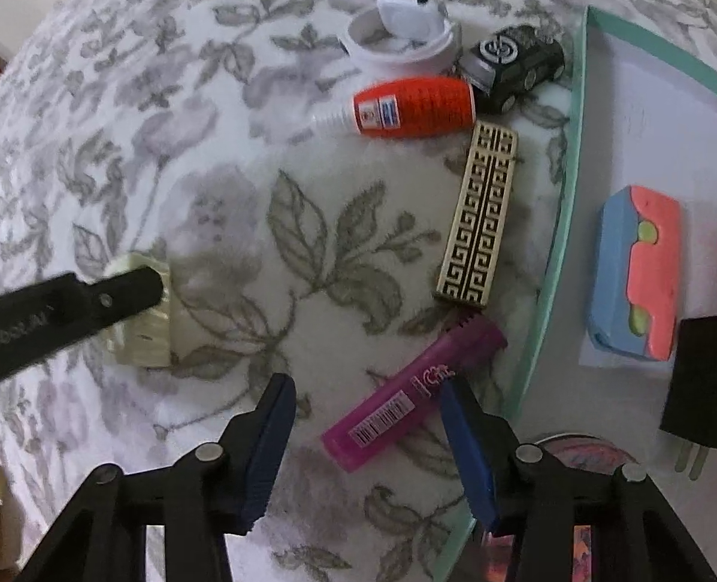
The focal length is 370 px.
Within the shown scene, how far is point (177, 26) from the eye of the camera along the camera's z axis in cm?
21.8

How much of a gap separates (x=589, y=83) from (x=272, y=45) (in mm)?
189

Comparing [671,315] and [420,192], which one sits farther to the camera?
[420,192]

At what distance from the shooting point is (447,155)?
15.7 centimetres

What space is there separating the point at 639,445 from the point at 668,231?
0.093 meters

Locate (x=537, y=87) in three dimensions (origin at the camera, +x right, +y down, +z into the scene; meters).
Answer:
(0.093, -0.106, 0.155)

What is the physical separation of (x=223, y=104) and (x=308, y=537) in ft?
0.762

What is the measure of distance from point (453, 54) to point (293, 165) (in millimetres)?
100

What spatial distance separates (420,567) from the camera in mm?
126

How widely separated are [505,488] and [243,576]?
0.153 m

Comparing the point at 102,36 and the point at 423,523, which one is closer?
the point at 423,523

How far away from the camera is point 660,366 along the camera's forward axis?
0.121 metres

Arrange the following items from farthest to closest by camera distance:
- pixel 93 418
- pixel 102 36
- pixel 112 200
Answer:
1. pixel 102 36
2. pixel 112 200
3. pixel 93 418

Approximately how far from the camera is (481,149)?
14.0cm

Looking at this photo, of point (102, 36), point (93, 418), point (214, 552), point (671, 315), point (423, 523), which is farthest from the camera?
point (102, 36)

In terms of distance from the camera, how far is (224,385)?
156 mm

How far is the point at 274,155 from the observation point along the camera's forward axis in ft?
0.566

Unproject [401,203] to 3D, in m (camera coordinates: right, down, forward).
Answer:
(0.018, -0.038, 0.157)

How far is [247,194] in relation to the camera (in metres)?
0.171

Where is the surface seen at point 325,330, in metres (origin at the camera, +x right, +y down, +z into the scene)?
(-0.014, 0.017, 0.153)

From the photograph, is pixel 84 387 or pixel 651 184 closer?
pixel 651 184

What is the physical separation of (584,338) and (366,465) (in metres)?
0.104

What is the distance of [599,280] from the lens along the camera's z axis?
0.122 meters
